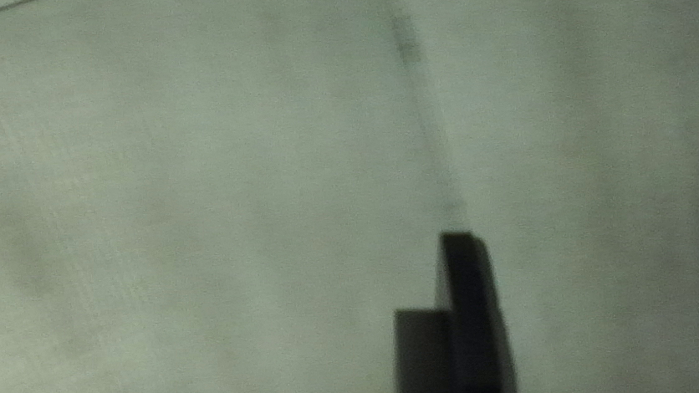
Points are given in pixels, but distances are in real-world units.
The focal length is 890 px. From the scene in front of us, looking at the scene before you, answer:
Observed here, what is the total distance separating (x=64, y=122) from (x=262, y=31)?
76mm

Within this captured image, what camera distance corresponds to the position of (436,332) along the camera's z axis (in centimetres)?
13.2

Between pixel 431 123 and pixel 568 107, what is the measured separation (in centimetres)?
5.9

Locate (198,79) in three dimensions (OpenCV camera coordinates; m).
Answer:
(-0.054, -0.042, 0.331)

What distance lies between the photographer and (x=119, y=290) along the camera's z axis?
346 mm

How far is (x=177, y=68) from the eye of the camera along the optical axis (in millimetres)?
328

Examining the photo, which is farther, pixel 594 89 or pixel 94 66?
pixel 594 89

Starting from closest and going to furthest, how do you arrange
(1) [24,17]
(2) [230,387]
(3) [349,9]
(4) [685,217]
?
1. (1) [24,17]
2. (3) [349,9]
3. (2) [230,387]
4. (4) [685,217]

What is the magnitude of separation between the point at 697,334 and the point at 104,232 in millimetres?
275

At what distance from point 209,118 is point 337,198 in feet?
0.193

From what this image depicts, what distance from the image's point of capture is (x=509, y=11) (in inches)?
13.88

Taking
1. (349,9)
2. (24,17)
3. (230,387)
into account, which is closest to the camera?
(24,17)

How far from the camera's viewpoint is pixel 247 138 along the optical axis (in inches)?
13.45

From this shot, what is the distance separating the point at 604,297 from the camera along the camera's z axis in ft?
1.321

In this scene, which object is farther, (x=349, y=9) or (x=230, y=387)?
(x=230, y=387)

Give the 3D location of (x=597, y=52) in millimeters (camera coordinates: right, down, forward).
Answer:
(100, -58, 367)

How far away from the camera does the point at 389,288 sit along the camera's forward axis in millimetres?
374

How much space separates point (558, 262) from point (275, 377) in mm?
132

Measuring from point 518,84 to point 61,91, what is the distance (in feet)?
0.565

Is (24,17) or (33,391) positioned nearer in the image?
(24,17)

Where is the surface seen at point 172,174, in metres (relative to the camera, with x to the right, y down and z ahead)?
(-0.065, -0.008, 0.338)

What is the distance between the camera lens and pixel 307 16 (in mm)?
334

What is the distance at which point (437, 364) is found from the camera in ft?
0.413
